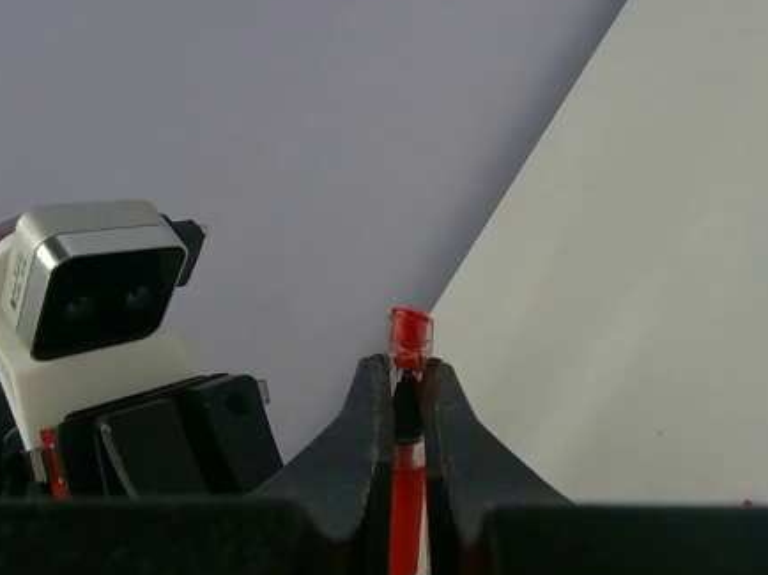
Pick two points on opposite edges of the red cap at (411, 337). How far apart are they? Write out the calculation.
Physical size ≈ 1.3 cm
Endpoints: (411, 308), (411, 368)
Size in pixels = 368 − 308 = 60 px
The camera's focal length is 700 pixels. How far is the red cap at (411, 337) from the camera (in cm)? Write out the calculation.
Depth = focal length × physical size ÷ size in pixels = 700 × 1.3 ÷ 60 = 15.2 cm
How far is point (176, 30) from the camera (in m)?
0.569
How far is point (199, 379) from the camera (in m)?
0.228
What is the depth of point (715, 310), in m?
0.469
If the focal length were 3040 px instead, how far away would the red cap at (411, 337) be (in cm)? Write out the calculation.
Depth = focal length × physical size ÷ size in pixels = 3040 × 1.3 ÷ 60 = 65.9 cm
